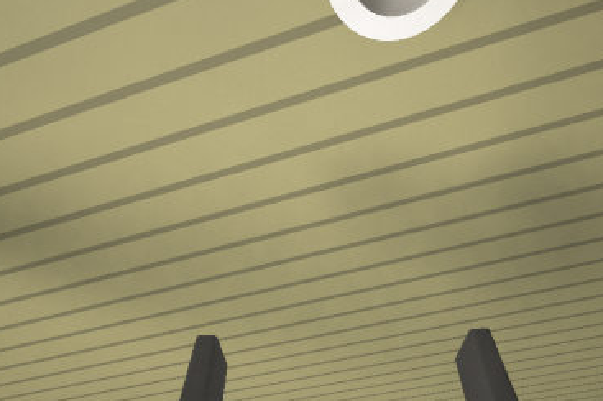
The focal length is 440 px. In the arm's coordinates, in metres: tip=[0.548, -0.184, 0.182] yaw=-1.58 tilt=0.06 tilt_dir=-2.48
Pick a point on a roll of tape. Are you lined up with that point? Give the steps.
Roll of tape: pixel (401, 4)
Going straight down, the gripper lands at: (317, 113)
Offset right in the image ≈ 0.030 m
Offset up in the image ≈ 0.050 m
Image right, in the arm's axes = (cos(yaw), sin(yaw)) = (cos(-1.58), sin(-1.58)) = (-0.009, -1.000)
Image up, in the arm's axes = (-sin(yaw), cos(yaw)) = (1.000, -0.009)
Move = offset right × image right + offset up × image up = 0.030 × (-0.009, -1.000) + 0.050 × (1.000, -0.009) = (0.050, -0.030) m
Goal = tip + move = (0.548, -0.184) + (0.050, -0.030) = (0.598, -0.214) m
Distance to move = √(0.050² + (-0.030)²) = 0.058 m
Lined up (within 0.02 m)? 0.058 ≥ 0.02, so no
